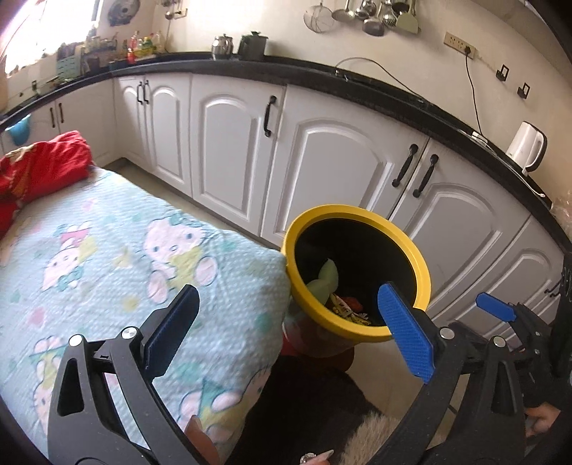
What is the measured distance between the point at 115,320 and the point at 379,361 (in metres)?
0.808

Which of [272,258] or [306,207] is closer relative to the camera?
[272,258]

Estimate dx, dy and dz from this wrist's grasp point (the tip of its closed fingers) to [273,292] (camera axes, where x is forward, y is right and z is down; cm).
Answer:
(9.6, -1.2, 3.3)

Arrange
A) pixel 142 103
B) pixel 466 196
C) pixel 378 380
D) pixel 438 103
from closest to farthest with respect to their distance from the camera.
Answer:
pixel 466 196 < pixel 378 380 < pixel 438 103 < pixel 142 103

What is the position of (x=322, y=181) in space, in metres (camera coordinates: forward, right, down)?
(0.634, 0.108, -0.137)

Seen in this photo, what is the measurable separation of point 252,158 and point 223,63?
342mm

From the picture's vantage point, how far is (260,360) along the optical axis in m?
0.175

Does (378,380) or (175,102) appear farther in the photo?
(175,102)

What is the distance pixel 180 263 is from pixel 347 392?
276 millimetres

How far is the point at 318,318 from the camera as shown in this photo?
26.3 centimetres

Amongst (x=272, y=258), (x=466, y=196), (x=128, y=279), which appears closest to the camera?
(x=128, y=279)

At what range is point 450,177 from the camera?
43.3 centimetres

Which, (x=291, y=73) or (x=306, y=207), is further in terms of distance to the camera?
(x=306, y=207)

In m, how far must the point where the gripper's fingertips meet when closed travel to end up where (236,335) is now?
0.092

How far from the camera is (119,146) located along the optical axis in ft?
3.750

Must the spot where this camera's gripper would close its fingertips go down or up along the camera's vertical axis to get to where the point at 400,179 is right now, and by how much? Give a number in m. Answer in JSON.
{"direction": "up", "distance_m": 0.157}

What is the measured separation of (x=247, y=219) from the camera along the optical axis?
2.941ft

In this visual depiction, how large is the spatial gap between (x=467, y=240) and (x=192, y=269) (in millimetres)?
684

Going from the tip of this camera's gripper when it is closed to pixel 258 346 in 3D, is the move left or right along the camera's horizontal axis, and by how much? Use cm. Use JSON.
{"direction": "left", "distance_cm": 2.5}

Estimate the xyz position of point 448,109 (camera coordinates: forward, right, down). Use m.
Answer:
(0.699, 0.756, -0.545)

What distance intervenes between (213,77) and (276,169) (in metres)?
0.395

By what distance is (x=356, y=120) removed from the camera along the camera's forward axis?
48.5 centimetres

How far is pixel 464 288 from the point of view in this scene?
0.555m

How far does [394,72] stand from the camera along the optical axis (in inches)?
29.01

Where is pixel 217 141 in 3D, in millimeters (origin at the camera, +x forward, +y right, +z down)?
(740, -251, -317)

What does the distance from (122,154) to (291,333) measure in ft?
5.224

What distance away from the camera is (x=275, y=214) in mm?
802
